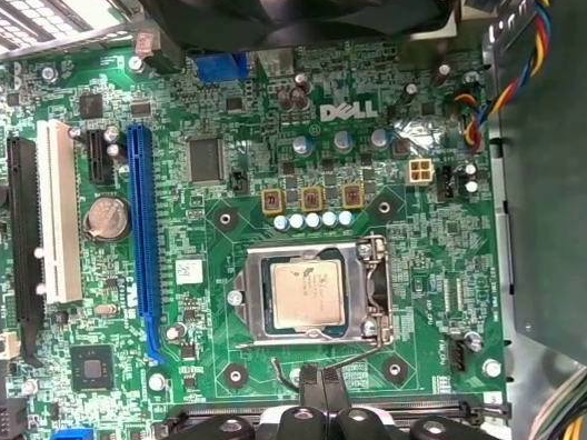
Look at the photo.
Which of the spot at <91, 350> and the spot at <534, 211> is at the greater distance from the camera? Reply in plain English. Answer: Between the spot at <91, 350> and the spot at <534, 211>, the one lying at greater depth is the spot at <91, 350>.
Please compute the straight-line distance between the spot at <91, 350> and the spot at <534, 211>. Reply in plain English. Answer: The estimated distance from the spot at <534, 211> to the spot at <91, 350> is 0.216 m.
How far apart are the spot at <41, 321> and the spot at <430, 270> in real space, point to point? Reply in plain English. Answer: Straight-line distance, the spot at <41, 321> to the spot at <430, 270>: 0.193 m.
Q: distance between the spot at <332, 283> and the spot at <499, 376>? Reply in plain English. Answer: Going straight from the spot at <332, 283> to the spot at <499, 376> covers 0.088 m.
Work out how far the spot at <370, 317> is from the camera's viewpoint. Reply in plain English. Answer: The camera is separated from the spot at <370, 317> by 0.201 m.
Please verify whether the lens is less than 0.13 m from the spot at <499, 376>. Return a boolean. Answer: False
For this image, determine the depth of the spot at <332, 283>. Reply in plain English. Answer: From where the picture was taken, the spot at <332, 283> is about 0.201 m away.
